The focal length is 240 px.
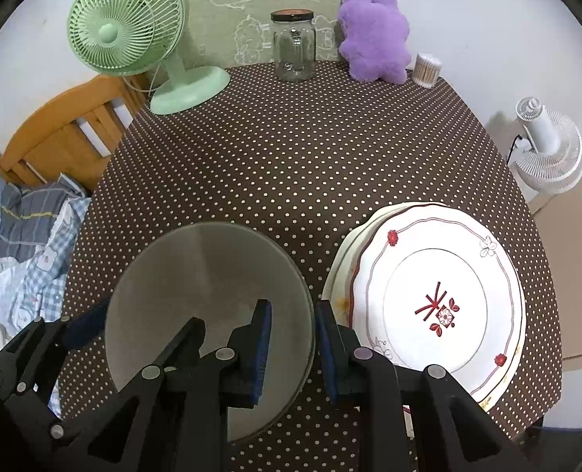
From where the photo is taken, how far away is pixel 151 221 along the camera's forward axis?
0.26 meters

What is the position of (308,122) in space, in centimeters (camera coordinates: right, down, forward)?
(2.4, -16.5, 32.5)

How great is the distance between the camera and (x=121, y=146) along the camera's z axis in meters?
0.34

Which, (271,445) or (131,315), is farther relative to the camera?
(271,445)

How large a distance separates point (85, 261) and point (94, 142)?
0.57m

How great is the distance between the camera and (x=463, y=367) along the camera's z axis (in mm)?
146

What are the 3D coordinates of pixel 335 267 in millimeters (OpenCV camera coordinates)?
(35, 25, 187)

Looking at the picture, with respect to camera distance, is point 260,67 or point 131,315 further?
point 260,67

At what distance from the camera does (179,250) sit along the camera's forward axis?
5.83 inches

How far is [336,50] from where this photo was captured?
0.42m

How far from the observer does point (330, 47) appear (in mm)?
415

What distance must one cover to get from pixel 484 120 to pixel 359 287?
79.1cm

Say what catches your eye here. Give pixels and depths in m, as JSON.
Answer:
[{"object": "grey-green bowl", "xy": [199, 280], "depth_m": 0.155}]

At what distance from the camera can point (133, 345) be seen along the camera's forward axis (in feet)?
0.40

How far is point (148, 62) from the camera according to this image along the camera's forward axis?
0.26 meters

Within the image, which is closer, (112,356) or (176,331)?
(112,356)

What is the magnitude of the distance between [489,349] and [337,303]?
15.3cm

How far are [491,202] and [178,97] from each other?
0.55 meters
